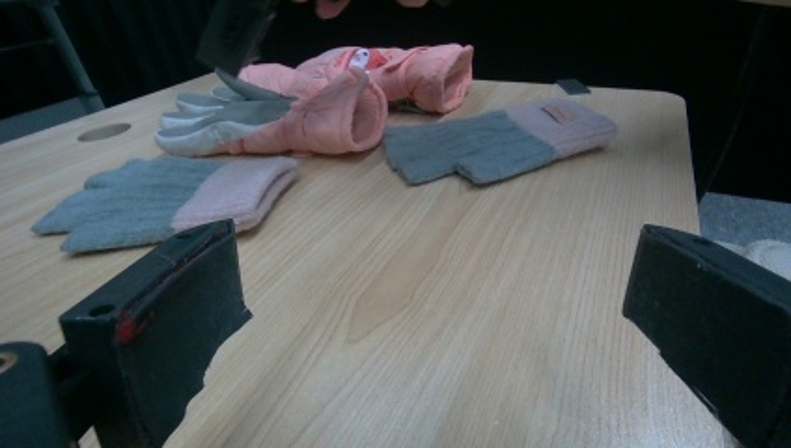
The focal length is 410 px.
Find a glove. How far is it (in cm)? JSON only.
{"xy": [144, 200], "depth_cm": 26.4}
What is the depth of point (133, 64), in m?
1.343
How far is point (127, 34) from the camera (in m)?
1.296
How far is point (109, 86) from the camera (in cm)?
133.8
